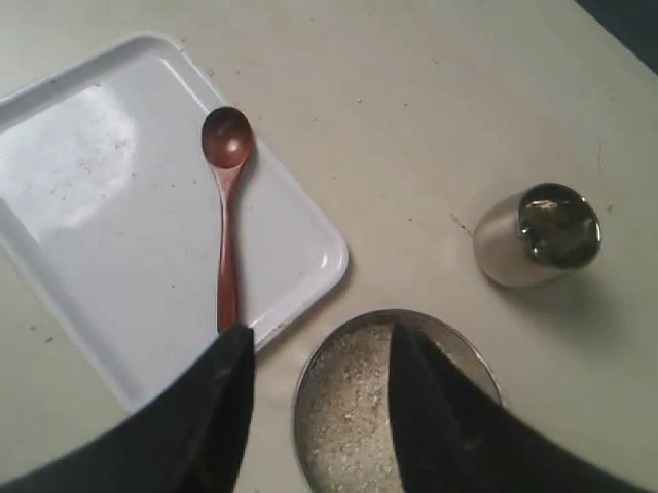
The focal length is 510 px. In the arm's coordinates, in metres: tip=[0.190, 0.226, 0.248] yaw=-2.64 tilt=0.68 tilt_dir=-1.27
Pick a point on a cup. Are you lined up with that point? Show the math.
Cup: at (540, 234)
Going straight down, the gripper lands at: (261, 375)
Offset right in the image ≈ 0.201 m
Offset up in the image ≈ 0.106 m
Image right, in the arm's axes = (cos(yaw), sin(yaw)) = (cos(-2.64), sin(-2.64)) = (-0.877, -0.481)
Image up, in the arm's axes = (-sin(yaw), cos(yaw)) = (0.481, -0.877)
Move = offset right × image right + offset up × image up = 0.201 × (-0.877, -0.481) + 0.106 × (0.481, -0.877) = (-0.125, -0.190) m
Target = tip + move = (0.190, 0.226) + (-0.125, -0.190) = (0.065, 0.036) m
Length of the move = √((-0.125)² + (-0.190)²) = 0.227 m
Lined up (within 0.02 m)? 0.227 ≥ 0.02, so no
